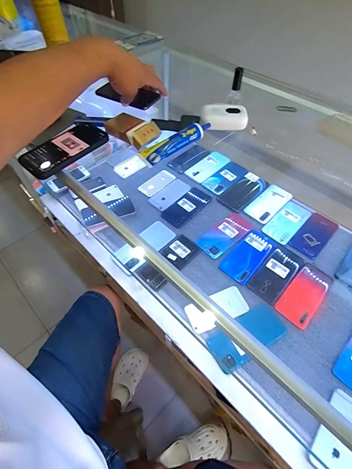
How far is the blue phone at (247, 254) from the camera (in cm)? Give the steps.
Opposite edges: (264, 235), (230, 277)
True size across the view ≈ 13.9 cm
Size in pixels = √((264 − 230)² + (277 − 235)²) = 54 px
Focal length ≈ 250 px
Depth = focal length × true size ÷ size in pixels = 250 × 13.9 ÷ 54 = 64.4 cm
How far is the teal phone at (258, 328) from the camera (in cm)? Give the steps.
Opposite edges: (215, 358), (277, 316)
True size across the view ≈ 15.7 cm
Size in pixels = √((277 − 215)² + (358 − 316)²) = 75 px
Depth = focal length × true size ÷ size in pixels = 250 × 15.7 ÷ 75 = 52.3 cm
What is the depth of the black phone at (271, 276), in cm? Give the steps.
Opposite edges: (291, 251), (258, 296)
True size across the view ≈ 13.6 cm
Size in pixels = √((291 − 258)² + (296 − 251)²) = 56 px
Depth = focal length × true size ÷ size in pixels = 250 × 13.6 ÷ 56 = 60.7 cm
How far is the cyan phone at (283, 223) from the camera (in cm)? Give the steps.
Opposite edges: (300, 205), (272, 239)
True size across the view ≈ 12.3 cm
Size in pixels = √((300 − 272)² + (239 − 205)²) = 44 px
Depth = focal length × true size ÷ size in pixels = 250 × 12.3 ÷ 44 = 69.9 cm
